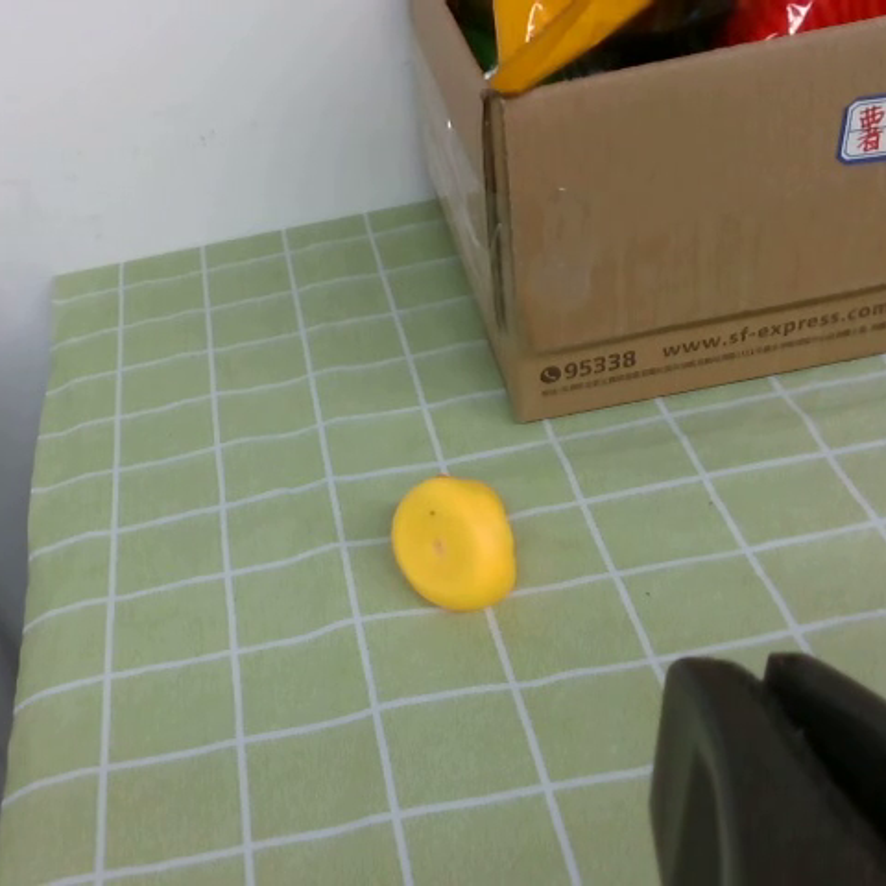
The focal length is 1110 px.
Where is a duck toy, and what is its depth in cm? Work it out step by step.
Position in the image: (456, 543)
Opposite edges: (454, 478), (454, 610)
Size in the image = 610 − 478 = 132 px
True size ≈ 4.9 cm
Depth = focal length × true size ÷ size in the image = 1110 × 4.9 ÷ 132 = 41.2 cm
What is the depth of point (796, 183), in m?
0.420
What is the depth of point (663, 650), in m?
0.393
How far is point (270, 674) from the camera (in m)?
0.421
